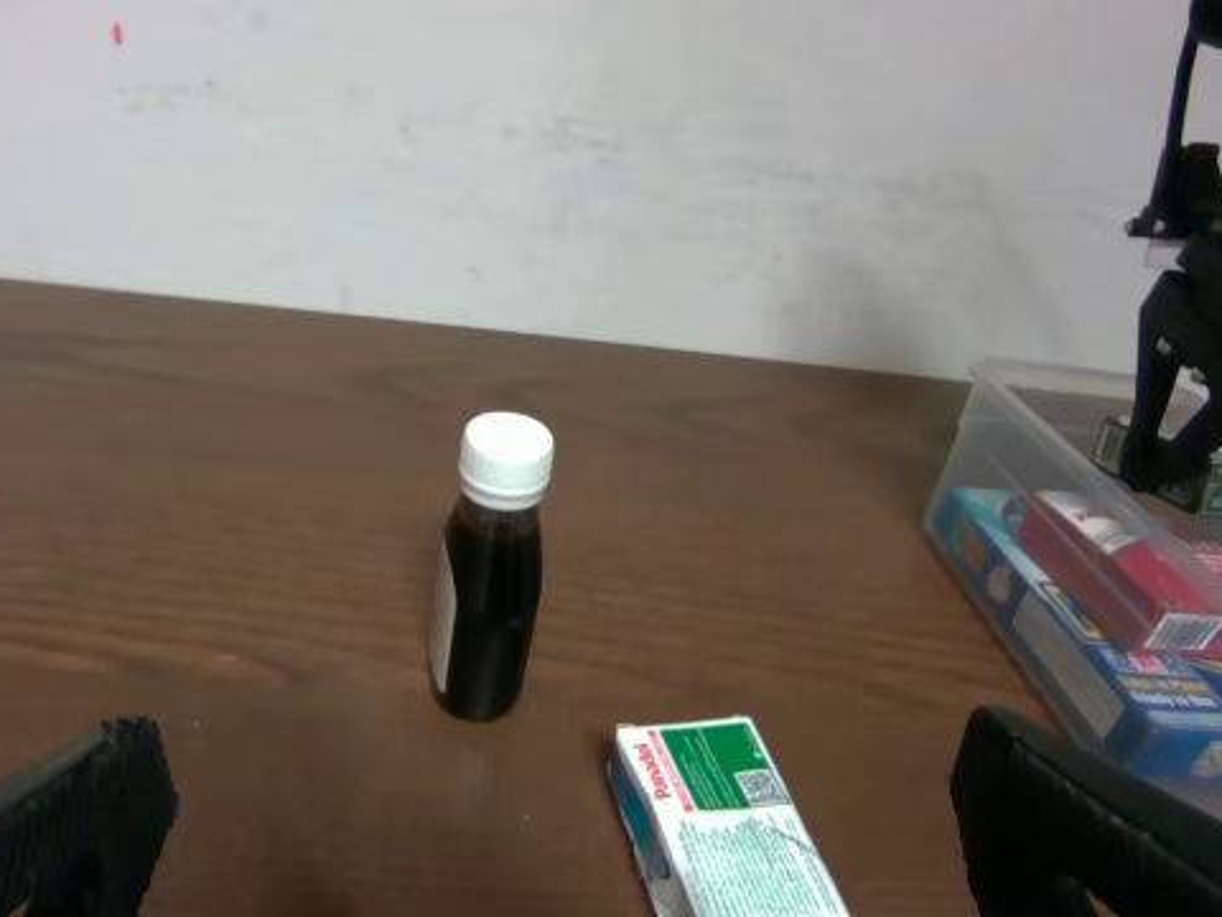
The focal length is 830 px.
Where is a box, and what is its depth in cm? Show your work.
Pixel: (726, 854)
Opposite edges: (637, 857), (789, 799)
Size in the image = √((789 − 637)² + (857 − 799)²) = 163 px
Real size ≈ 5.1 cm
Depth = focal length × real size / size in the image = 830 × 5.1 / 163 = 26.0 cm
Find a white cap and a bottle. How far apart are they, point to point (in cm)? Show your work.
White cap: pixel (505, 459), depth ≈ 25.9 cm
Bottle: pixel (490, 574), depth ≈ 27.7 cm
Offset across the image ≈ 3.9 cm
Depth offset = 27.7 − 25.9 = 1.8 cm
Total distance = √(offset across the image² + depth offset²) = √(3.9² + 1.8²) = 4.3 cm
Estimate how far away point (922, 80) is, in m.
0.544
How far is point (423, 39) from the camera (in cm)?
51.8
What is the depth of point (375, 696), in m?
0.314
